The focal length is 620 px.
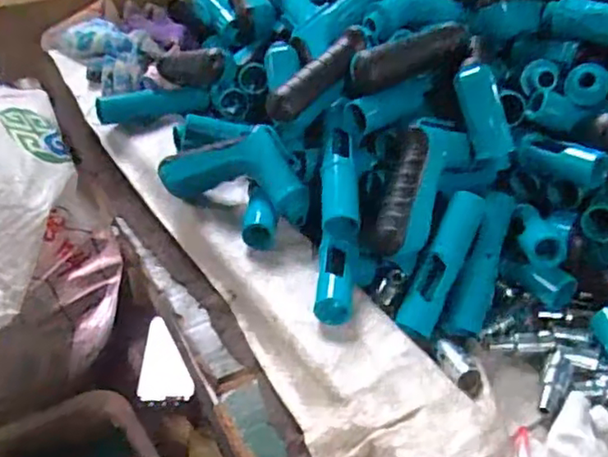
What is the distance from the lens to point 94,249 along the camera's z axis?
2.383 feet

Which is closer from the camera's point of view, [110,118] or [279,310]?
[279,310]

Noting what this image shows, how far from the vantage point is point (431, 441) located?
0.393 m

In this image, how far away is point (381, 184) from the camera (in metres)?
0.516

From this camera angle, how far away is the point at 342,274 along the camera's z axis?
474 mm

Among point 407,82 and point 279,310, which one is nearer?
point 279,310

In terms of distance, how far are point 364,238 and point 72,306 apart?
0.382m

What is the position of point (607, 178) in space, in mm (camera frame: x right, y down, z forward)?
(239, -39, 487)

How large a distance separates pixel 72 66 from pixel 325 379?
21.17 inches

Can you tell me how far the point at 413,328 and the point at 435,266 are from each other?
0.051 m

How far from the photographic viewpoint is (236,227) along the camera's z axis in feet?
1.778

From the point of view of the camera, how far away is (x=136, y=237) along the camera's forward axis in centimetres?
58.4

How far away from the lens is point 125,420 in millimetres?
720

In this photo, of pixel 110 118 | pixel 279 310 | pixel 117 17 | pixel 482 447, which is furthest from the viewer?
pixel 117 17

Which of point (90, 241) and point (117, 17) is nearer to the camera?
point (90, 241)

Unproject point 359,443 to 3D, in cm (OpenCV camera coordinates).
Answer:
(3.6, 14.0, 40.1)

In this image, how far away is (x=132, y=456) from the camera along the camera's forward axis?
26.15 inches

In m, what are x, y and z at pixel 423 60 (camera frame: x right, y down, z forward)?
(0.101, -0.142, 0.524)

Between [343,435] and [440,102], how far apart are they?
11.51 inches

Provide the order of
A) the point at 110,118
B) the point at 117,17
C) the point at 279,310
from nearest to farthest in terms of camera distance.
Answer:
the point at 279,310, the point at 110,118, the point at 117,17

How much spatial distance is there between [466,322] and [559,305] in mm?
81

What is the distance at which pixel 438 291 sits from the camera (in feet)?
1.557

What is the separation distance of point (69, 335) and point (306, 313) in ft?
1.274
